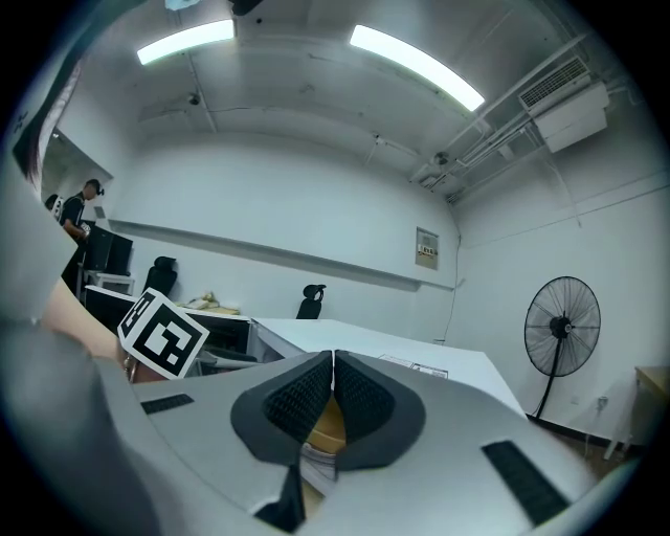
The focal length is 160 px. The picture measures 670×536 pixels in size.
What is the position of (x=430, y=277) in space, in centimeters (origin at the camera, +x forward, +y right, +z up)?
(213.6, 142.8, -13.6)

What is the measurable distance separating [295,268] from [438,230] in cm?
227.0

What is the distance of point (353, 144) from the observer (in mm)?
1866

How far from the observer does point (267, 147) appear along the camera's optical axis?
5.670 feet

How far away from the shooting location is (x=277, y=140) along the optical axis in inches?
69.69

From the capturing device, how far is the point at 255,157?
5.517 ft

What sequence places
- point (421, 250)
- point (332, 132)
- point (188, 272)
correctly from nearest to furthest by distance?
point (188, 272) < point (332, 132) < point (421, 250)

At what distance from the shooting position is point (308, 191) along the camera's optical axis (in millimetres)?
1808

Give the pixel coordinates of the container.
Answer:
(327,423)

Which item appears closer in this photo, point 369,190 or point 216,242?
point 216,242

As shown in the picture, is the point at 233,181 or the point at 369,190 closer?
the point at 233,181

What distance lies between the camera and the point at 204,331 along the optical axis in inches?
5.33

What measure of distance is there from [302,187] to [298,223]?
47.6cm

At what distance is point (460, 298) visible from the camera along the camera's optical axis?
211.6cm

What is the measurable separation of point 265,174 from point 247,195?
1.168 feet

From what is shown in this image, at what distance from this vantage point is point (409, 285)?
2.164 meters

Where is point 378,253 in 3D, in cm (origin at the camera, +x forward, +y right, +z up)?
(195.3, 55.2, 19.0)

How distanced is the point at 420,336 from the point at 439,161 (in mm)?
2415
